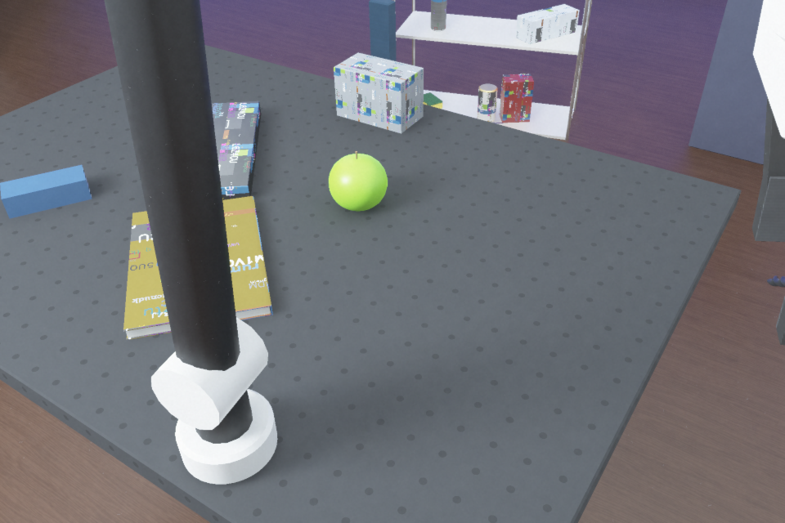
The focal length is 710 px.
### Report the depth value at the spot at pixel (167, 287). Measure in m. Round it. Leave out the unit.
0.48

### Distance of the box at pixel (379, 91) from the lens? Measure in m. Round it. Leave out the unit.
1.05

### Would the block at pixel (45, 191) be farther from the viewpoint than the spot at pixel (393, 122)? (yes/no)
no

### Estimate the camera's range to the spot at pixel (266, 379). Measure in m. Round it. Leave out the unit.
0.69

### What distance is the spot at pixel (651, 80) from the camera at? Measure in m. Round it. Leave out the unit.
2.83

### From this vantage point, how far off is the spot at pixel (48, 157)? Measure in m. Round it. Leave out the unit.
1.04

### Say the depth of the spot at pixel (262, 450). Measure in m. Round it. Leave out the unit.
0.60

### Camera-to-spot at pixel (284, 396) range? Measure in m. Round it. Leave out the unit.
0.67

